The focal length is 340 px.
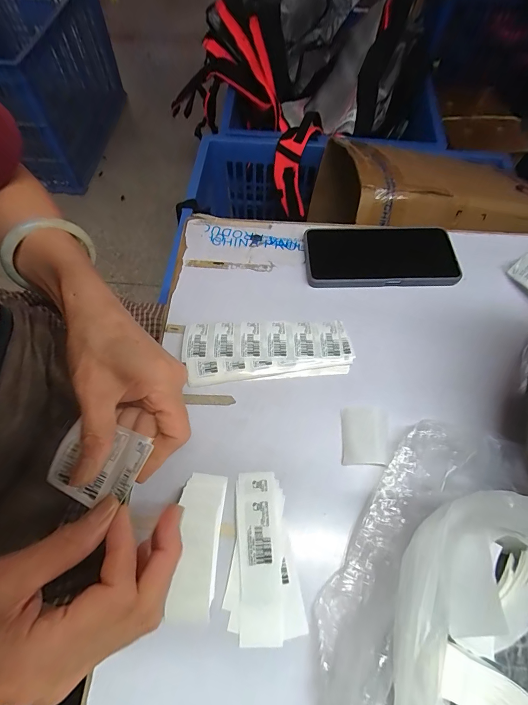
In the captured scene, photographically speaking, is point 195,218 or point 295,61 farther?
point 295,61

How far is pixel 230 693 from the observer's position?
22.9cm

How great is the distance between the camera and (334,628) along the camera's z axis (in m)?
0.240

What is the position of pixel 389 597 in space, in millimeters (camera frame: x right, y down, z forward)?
(88, 171, 240)

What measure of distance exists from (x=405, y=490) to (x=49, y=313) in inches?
16.84

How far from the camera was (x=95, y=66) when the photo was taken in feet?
5.205

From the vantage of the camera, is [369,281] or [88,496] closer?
[88,496]

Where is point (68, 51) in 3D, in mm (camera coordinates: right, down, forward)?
(-889, -1365, 1560)

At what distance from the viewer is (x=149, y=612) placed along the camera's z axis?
0.576 ft

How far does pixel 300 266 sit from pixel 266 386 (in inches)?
5.86

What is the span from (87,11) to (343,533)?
212.1 centimetres

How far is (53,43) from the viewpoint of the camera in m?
1.538

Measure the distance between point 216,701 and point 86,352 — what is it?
0.798ft

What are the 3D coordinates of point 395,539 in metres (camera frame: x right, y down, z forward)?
(0.096, 0.137, 0.252)

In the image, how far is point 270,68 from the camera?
98.9 centimetres

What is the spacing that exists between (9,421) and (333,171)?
33.62 inches

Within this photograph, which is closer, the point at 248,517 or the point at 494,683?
the point at 494,683

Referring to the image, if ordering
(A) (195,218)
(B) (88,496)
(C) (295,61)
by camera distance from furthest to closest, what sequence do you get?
1. (C) (295,61)
2. (A) (195,218)
3. (B) (88,496)

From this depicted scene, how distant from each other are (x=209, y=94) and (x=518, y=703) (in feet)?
4.491

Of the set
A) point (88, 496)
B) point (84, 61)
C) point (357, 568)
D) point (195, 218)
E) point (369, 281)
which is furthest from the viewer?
point (84, 61)

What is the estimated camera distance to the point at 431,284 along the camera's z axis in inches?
14.70

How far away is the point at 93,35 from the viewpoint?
1514 mm

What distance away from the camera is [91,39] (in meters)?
1.521
